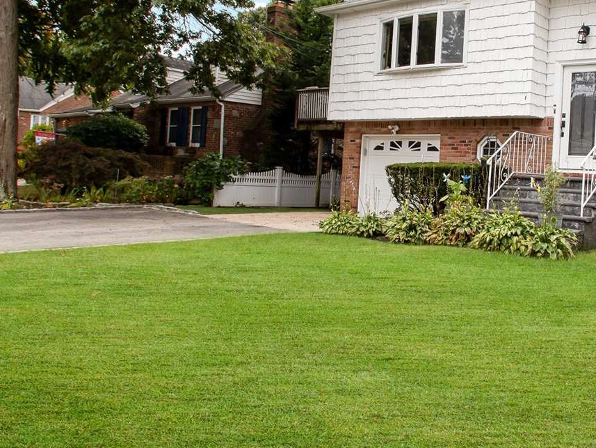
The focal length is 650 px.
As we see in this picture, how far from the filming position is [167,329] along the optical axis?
477cm

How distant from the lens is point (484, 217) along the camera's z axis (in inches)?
368

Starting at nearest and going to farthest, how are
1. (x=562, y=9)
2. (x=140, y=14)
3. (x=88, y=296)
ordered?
(x=88, y=296) < (x=562, y=9) < (x=140, y=14)

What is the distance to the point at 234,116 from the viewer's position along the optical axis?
2150 centimetres

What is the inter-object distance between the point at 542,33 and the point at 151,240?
25.5 ft

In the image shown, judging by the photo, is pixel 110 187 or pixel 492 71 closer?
pixel 492 71

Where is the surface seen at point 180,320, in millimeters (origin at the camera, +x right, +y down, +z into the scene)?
(-794, 666, 5030)

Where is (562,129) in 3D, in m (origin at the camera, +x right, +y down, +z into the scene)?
(4.97, -1.76, 11.47)

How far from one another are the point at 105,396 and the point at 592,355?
276 centimetres

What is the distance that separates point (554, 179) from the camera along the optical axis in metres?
8.82

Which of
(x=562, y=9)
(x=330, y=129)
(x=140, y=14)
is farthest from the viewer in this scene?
(x=330, y=129)

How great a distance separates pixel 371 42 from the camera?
14.4 meters

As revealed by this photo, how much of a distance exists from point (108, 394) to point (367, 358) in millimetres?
1403

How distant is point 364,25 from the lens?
47.6 feet

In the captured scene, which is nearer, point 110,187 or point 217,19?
point 217,19

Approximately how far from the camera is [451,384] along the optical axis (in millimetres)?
3541

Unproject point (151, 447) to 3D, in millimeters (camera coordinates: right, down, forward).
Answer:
(-568, 902, 2967)

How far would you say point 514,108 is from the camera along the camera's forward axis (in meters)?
11.6

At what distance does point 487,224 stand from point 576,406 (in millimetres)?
6194

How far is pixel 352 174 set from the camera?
15.7m

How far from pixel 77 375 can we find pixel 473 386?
6.95ft

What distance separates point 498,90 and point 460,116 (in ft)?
3.29

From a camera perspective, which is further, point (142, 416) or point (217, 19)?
point (217, 19)
